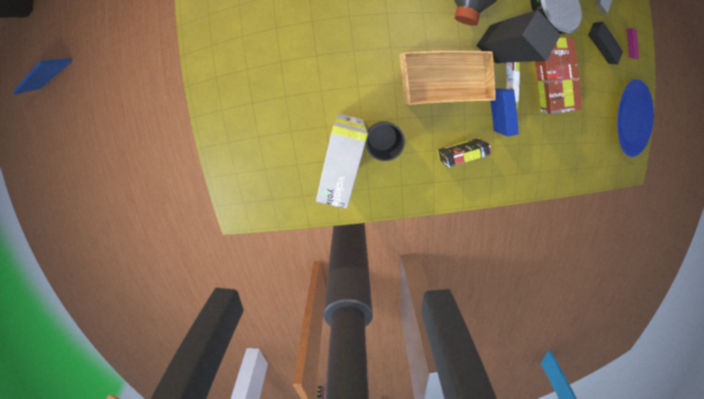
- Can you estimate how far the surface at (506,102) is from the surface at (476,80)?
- 5 centimeters
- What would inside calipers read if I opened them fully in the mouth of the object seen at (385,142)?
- 4 centimeters
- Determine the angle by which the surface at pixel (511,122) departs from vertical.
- 90°
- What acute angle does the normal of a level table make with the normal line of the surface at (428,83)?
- 0°
